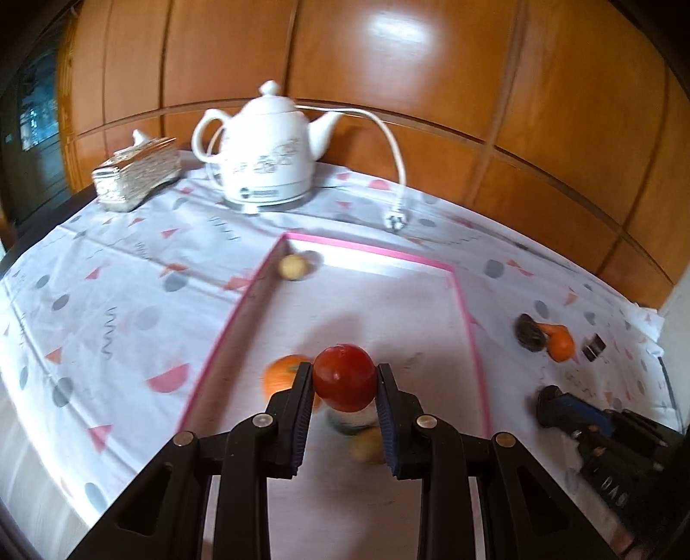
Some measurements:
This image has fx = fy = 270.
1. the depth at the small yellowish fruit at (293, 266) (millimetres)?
247
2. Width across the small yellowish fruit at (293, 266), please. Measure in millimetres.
29
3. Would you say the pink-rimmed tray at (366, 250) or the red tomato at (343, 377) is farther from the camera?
pink-rimmed tray
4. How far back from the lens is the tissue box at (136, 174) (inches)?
12.8
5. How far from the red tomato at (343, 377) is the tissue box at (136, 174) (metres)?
0.502
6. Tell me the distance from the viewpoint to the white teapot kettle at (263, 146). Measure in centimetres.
29.6
